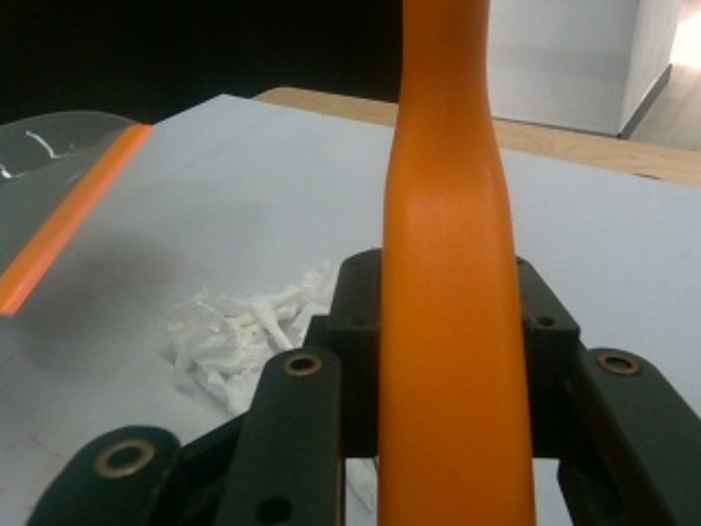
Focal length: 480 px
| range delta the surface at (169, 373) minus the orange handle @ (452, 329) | 20.8 cm |
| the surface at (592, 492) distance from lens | 6.5 cm |
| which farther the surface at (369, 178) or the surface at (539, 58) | the surface at (539, 58) |
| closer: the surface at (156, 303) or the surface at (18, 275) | the surface at (18, 275) |
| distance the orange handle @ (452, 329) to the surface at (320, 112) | 58.4 cm |
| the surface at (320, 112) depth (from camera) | 61.7 cm |
